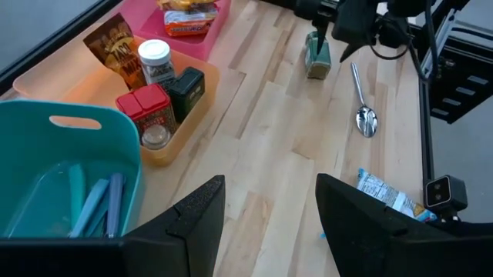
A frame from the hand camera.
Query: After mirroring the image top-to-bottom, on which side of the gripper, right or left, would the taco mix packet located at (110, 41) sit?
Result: left
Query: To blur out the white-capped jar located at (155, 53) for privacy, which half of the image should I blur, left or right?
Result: left
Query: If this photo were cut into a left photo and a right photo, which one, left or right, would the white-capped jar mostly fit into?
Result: left
